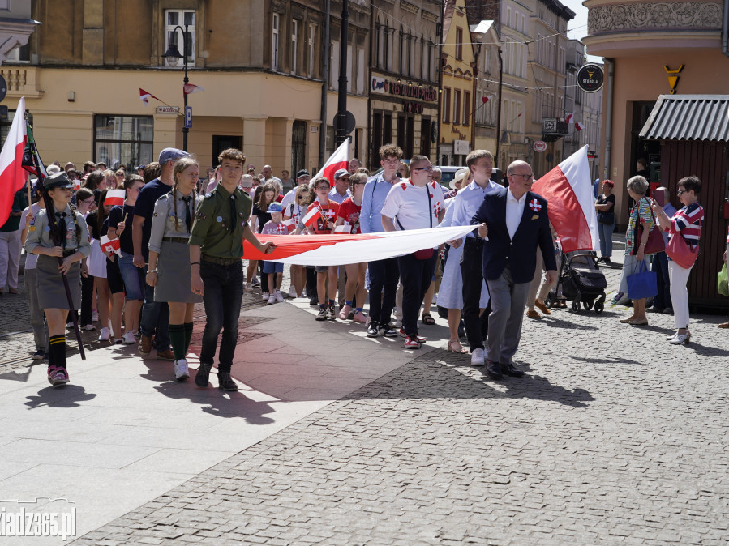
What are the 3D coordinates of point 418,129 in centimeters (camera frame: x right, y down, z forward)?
(283, -749, 5713)

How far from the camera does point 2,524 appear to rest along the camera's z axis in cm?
545

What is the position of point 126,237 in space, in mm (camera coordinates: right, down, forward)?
(-2282, -339, 10532)

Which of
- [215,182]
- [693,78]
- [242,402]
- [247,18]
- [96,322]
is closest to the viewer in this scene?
[242,402]

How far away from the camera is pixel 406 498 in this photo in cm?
609

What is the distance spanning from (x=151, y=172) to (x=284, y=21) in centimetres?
2951

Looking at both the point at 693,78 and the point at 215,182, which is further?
the point at 693,78

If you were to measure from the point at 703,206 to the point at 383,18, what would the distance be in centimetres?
3755

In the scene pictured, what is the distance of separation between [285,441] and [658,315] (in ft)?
28.5

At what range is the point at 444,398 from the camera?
8.82 metres

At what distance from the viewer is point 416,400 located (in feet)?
28.5

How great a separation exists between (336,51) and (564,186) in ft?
108

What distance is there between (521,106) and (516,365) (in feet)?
233

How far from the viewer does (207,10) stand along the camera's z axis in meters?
36.6

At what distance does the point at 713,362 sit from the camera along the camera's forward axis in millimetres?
10996

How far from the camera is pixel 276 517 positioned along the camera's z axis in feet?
18.7

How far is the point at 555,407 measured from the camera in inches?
338

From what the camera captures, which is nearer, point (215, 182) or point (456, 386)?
point (456, 386)

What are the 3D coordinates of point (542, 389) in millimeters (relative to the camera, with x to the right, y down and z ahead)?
(1514, 988, 9318)

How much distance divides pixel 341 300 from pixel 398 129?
40727 mm

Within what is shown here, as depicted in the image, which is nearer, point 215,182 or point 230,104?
point 215,182

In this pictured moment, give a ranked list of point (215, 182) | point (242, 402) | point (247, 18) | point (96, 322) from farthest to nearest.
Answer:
point (247, 18) > point (215, 182) > point (96, 322) > point (242, 402)

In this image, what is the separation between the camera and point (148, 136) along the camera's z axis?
124 feet
